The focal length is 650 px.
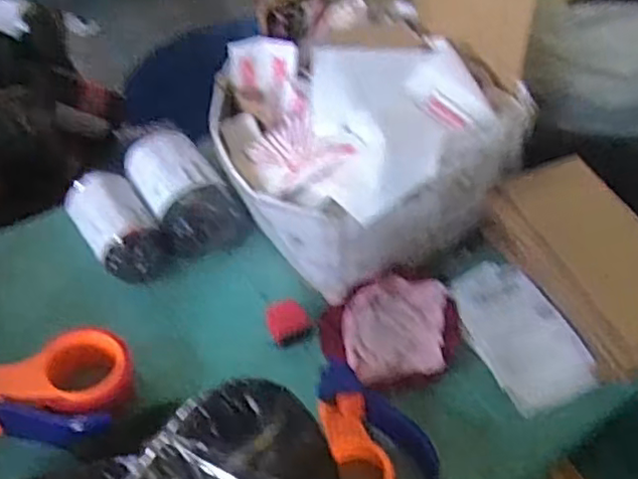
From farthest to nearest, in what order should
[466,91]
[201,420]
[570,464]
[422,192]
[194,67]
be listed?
1. [194,67]
2. [570,464]
3. [466,91]
4. [422,192]
5. [201,420]

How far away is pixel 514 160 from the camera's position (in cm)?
80.0

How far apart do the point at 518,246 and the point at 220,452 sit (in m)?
0.505

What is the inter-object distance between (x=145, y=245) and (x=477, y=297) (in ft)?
1.298

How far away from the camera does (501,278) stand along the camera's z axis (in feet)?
2.595

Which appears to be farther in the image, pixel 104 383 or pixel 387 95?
pixel 387 95

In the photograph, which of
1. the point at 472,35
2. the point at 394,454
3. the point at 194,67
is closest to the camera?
the point at 394,454

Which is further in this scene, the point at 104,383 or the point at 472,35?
the point at 472,35

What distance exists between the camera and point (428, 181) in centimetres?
69.1

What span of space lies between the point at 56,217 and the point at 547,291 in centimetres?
59.8

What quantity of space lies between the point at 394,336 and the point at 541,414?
0.172 meters

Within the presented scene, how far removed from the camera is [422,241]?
76.5 centimetres

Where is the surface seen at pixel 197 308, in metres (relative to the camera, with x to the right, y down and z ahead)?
(-0.147, 0.083, 0.787)

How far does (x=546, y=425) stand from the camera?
0.665 metres

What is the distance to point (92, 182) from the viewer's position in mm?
817

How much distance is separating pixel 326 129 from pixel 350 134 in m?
0.034

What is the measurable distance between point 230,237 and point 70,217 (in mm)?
199

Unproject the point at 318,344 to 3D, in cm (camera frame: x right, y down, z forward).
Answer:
(-0.1, 12.3, 76.4)

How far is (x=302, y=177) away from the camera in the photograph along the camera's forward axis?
73.2cm

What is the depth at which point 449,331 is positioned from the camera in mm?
738

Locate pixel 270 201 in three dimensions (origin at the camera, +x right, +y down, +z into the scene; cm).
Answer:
(-5.3, -4.1, 71.0)

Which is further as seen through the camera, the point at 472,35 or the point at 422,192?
the point at 472,35

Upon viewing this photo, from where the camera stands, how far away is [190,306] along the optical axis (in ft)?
2.589
